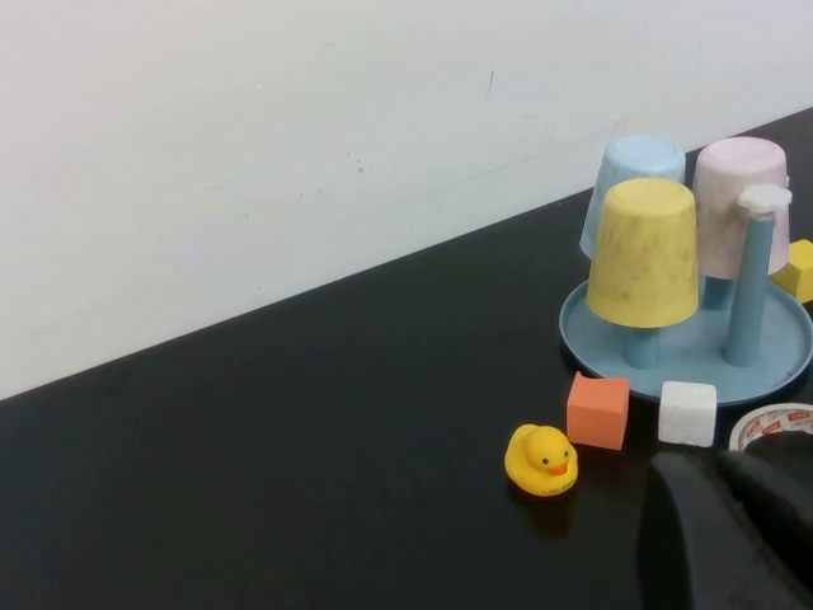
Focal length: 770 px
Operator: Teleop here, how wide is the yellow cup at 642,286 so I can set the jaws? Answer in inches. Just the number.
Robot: 2.8
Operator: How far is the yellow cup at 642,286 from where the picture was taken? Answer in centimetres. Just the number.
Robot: 56.2
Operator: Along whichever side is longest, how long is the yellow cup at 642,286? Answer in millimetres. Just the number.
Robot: 110
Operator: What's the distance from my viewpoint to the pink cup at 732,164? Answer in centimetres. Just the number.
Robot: 58.2
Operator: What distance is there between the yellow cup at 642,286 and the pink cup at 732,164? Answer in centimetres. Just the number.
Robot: 11.9
